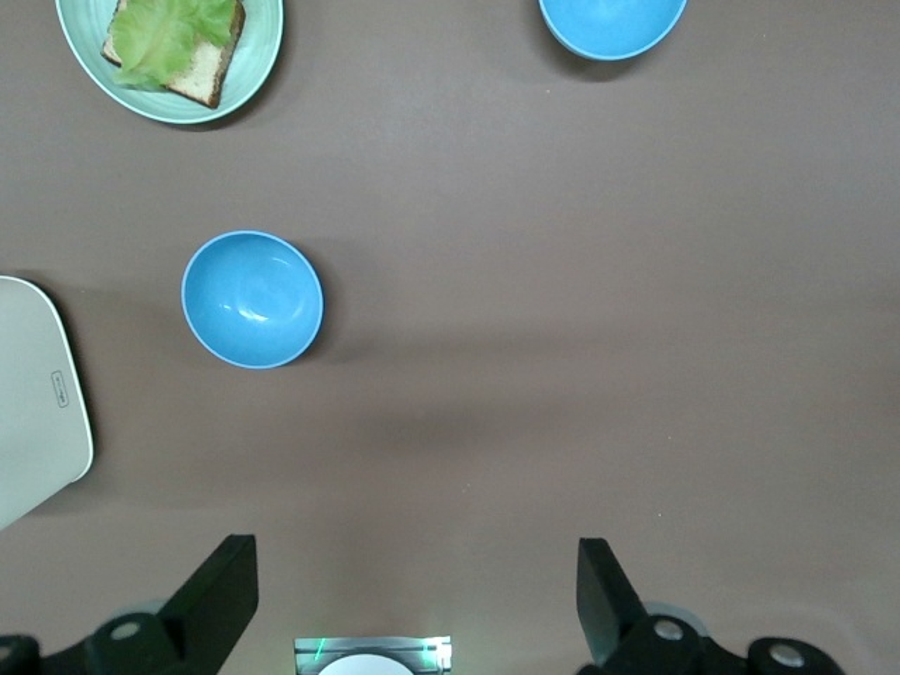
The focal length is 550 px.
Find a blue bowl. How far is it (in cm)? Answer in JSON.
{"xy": [251, 291], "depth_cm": 55.8}
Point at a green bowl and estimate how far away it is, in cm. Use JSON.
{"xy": [245, 80], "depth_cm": 51.6}
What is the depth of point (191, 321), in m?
0.53
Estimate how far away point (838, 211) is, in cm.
57.0
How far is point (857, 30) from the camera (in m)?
0.53
